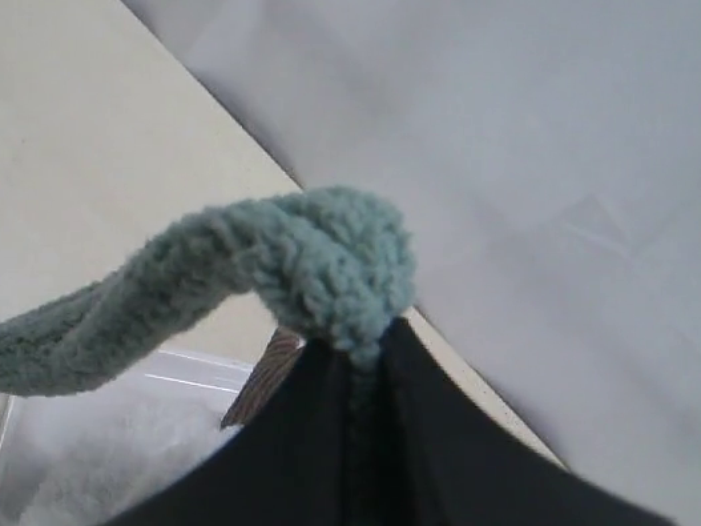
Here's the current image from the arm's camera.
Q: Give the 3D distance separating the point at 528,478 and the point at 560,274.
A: 17.5 inches.
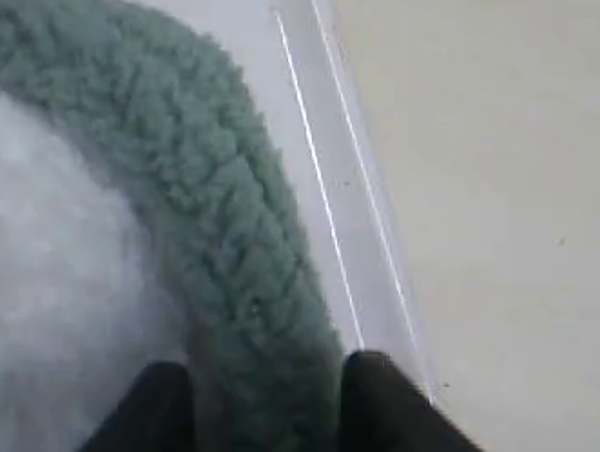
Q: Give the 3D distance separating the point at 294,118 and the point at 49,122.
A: 8.4 inches.
